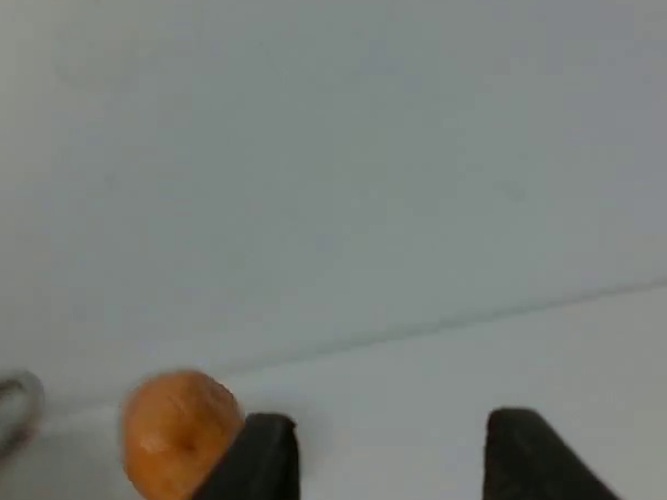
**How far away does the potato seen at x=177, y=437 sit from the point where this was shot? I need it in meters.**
It's 0.474 meters away.

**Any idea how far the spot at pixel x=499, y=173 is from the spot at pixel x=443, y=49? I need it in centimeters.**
It's about 8.0 centimeters.

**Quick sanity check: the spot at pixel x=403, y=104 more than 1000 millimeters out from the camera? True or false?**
false

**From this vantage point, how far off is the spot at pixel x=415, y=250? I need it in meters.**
Roughly 0.588 meters from the viewpoint.

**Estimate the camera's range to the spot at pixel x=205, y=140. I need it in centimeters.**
The depth is 56.4 centimeters.

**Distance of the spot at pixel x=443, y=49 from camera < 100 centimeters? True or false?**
true

